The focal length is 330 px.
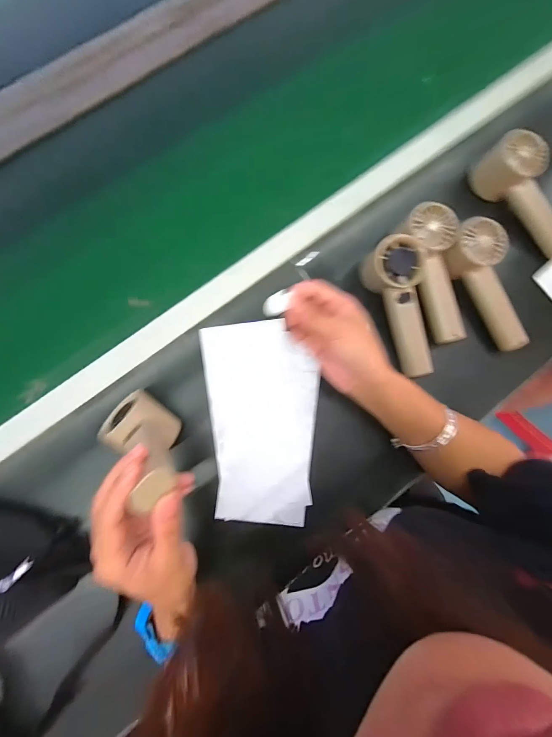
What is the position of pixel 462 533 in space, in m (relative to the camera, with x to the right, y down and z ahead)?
(0.139, 0.123, 0.246)

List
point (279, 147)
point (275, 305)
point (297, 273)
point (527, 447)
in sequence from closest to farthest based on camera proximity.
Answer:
point (275, 305) → point (297, 273) → point (279, 147) → point (527, 447)

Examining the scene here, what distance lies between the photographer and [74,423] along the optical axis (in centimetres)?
36.1

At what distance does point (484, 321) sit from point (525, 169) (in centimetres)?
18.6

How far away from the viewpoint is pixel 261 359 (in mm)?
394

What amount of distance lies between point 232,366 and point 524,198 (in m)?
0.426

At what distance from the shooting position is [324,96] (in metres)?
0.458

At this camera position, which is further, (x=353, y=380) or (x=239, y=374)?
(x=239, y=374)

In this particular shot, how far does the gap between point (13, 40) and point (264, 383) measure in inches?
33.80

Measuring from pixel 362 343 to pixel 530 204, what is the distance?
1.065ft

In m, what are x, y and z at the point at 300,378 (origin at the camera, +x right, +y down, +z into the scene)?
(0.029, 0.012, 0.390)

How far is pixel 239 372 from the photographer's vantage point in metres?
0.393

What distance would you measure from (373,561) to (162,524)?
16.4cm

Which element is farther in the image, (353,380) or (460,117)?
(460,117)

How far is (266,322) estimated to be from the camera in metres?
0.395

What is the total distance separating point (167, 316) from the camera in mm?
400

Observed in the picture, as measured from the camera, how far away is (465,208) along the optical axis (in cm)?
45.2

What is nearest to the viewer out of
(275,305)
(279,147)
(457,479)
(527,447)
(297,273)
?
(275,305)

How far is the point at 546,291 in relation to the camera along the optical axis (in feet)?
1.403

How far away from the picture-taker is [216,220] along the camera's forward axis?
49.2 centimetres

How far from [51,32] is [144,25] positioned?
41.8 centimetres

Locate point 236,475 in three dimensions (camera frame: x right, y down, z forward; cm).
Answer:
(-4.6, 12.5, 38.2)
